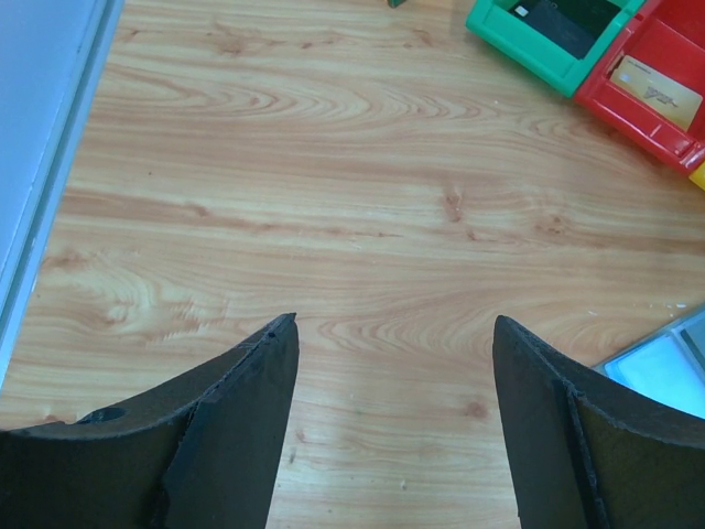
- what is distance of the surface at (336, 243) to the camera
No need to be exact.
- Around 395 mm
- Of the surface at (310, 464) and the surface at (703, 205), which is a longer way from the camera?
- The surface at (703, 205)
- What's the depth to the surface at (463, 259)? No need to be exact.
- Around 388 mm
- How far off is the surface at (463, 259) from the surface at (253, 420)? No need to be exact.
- Around 308 mm
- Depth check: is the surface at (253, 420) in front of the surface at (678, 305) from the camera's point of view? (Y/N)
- Y
